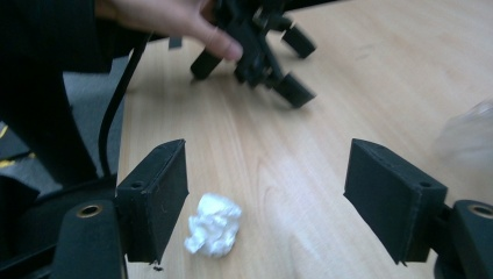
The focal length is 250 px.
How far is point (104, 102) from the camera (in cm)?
135.9
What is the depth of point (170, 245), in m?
0.19
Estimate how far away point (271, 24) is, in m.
0.27
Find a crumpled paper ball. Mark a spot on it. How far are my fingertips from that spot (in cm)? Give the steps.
Where the fingertips would meet: at (266, 154), depth ~ 11.2 cm
Crumpled paper ball: at (214, 224), depth ~ 16.9 cm
Forward = object depth - fingertip depth = 16.9 - 11.2 = 5.7 cm
Right of the fingertips ~ -3.0 cm
Down from the fingertips ~ 5.1 cm
Distance = sqrt(forward**2 + right**2 + down**2) = sqrt(5.7**2 + (-3.0)**2 + 5.1**2) = 8.2 cm
